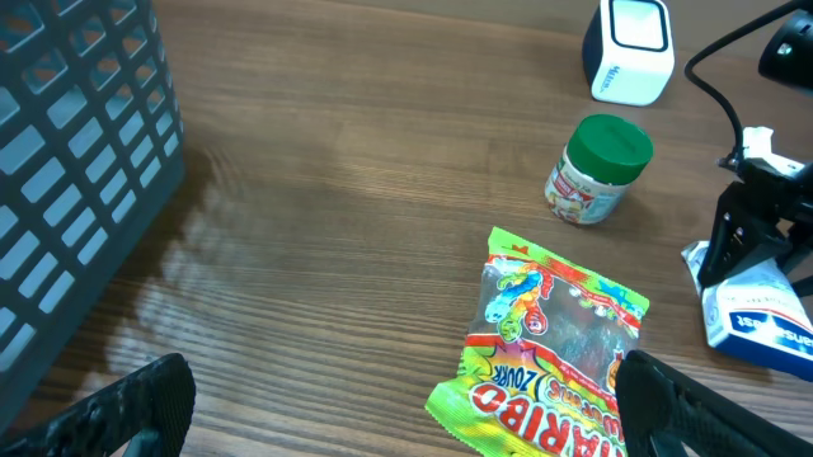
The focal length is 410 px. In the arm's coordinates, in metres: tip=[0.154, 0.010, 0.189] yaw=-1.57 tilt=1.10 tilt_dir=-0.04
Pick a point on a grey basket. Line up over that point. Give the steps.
Grey basket: at (92, 126)
Spot straight below the gripper: below the image
Gap right in the image ≈ -0.189 m
Gap up in the image ≈ 0.170 m
Image right, in the arm's axes = (cos(yaw), sin(yaw)) = (cos(-1.57), sin(-1.57)) = (0.001, -1.000)
Image up, in the arm's axes = (-sin(yaw), cos(yaw)) = (1.000, 0.001)
Move = gap right · image right + gap up · image up = -0.189 · (0.001, -1.000) + 0.170 · (1.000, 0.001) = (0.170, 0.189) m
Target = tip + move = (0.154, 0.010) + (0.170, 0.189) = (0.324, 0.199) m
Distance to move = √(0.170² + 0.189²) = 0.254 m
Already lined up (within 0.02 m)? 0.254 ≥ 0.02, so no
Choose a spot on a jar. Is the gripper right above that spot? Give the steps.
Jar: at (607, 151)
Spot straight below the gripper: below the image
Gap right in the image ≈ 0.176 m
Gap up in the image ≈ 0.226 m
Image right, in the arm's axes = (cos(yaw), sin(yaw)) = (cos(-1.57), sin(-1.57)) = (0.001, -1.000)
Image up, in the arm's axes = (-sin(yaw), cos(yaw)) = (1.000, 0.001)
Move = gap right · image right + gap up · image up = 0.176 · (0.001, -1.000) + 0.226 · (1.000, 0.001) = (0.226, -0.176) m
Target = tip + move = (0.154, 0.010) + (0.226, -0.176) = (0.380, -0.166) m
Distance to move = √(0.226² + (-0.176)²) = 0.286 m
Lined up (within 0.02 m)? 0.286 ≥ 0.02, so no
